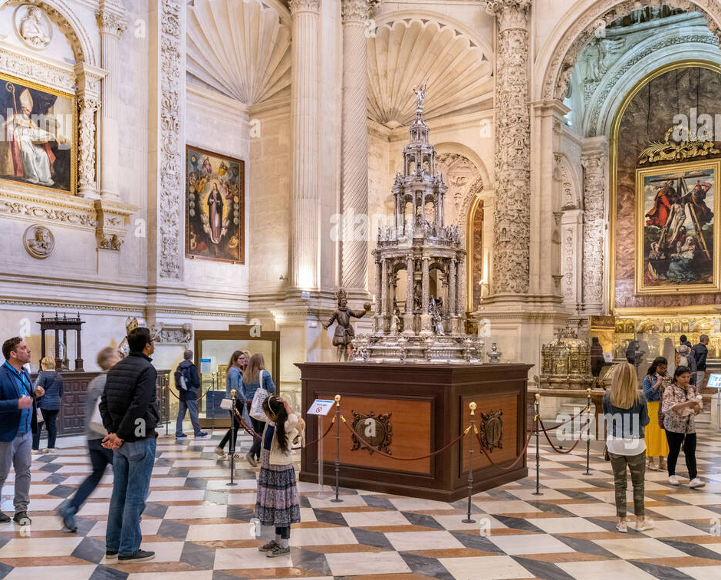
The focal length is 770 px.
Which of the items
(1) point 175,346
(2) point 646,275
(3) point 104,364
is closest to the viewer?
(3) point 104,364

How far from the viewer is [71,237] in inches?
564

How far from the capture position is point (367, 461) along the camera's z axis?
885 centimetres

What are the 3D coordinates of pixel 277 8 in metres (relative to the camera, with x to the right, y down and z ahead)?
(-1.96, -6.65, 17.92)

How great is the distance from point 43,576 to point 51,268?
30.8ft

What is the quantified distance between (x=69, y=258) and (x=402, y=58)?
35.0ft

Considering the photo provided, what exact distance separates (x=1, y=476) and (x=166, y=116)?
1043cm

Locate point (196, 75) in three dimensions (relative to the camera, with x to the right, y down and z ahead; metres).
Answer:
(-3.90, -5.11, 18.19)

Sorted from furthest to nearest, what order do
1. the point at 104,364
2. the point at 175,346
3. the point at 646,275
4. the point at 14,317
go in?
1. the point at 646,275
2. the point at 175,346
3. the point at 14,317
4. the point at 104,364

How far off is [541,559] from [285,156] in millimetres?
14444

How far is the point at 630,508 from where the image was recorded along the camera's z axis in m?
7.83

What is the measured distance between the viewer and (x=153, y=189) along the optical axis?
51.9 ft

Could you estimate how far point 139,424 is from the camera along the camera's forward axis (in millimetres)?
5673

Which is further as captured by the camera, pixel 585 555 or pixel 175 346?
pixel 175 346

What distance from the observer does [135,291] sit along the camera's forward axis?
1534cm

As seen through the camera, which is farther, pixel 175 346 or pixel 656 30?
pixel 656 30

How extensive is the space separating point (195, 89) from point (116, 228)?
4801 millimetres

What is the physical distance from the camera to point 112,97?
15169 mm

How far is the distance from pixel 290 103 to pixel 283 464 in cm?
1389

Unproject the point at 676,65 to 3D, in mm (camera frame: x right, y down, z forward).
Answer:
(9763, -6939, 23379)

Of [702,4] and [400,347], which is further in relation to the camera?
[702,4]

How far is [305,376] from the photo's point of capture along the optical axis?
9.44 metres

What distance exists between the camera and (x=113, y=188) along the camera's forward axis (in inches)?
594
